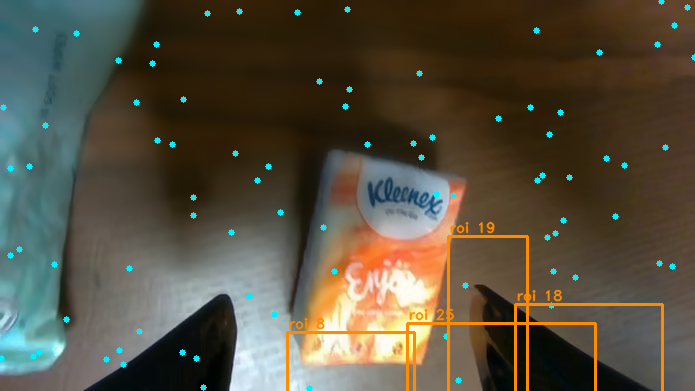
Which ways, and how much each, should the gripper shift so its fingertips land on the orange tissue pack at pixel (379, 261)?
1.1 centimetres right, then 0.3 centimetres up, then 2.4 centimetres forward.
